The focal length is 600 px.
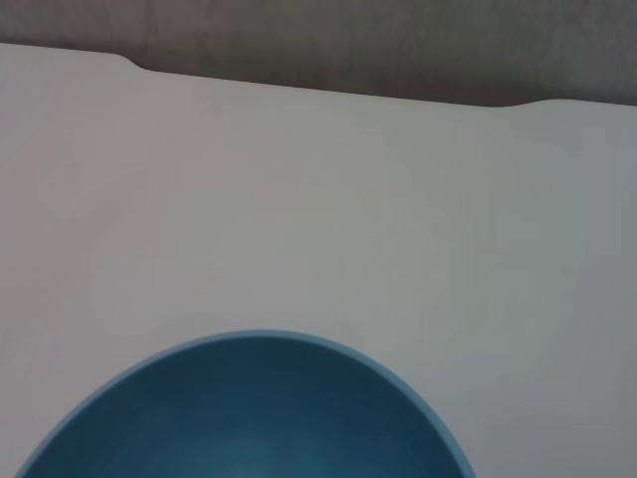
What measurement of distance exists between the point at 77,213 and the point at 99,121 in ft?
0.406

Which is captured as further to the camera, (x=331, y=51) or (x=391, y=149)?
(x=331, y=51)

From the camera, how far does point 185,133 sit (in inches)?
18.74

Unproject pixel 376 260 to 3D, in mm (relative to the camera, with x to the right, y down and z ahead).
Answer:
(30, 12, 355)

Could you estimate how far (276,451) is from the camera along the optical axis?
0.259 m

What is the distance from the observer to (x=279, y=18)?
52.4cm

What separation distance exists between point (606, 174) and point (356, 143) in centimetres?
17.3

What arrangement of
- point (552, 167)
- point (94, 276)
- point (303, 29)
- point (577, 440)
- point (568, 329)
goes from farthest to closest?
point (303, 29), point (552, 167), point (94, 276), point (568, 329), point (577, 440)

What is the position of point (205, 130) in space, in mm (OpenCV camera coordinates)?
(-95, -87, 479)

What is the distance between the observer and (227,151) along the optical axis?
0.454 meters

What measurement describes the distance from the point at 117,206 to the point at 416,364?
23.1 centimetres

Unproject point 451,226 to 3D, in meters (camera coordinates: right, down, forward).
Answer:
(0.078, -0.009, 0.375)

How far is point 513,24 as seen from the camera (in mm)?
466

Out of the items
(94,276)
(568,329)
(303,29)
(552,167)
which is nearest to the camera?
(568,329)

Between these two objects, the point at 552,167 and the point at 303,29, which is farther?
the point at 303,29

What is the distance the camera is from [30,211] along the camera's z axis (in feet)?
1.338

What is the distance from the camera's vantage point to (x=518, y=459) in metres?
0.257

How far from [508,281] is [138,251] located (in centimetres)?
21.9

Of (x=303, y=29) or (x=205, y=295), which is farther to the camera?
(x=303, y=29)

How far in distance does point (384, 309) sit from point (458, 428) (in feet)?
0.253

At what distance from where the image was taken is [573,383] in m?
0.284

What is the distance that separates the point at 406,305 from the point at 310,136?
18.8 centimetres

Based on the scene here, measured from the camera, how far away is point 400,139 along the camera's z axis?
45.4 cm
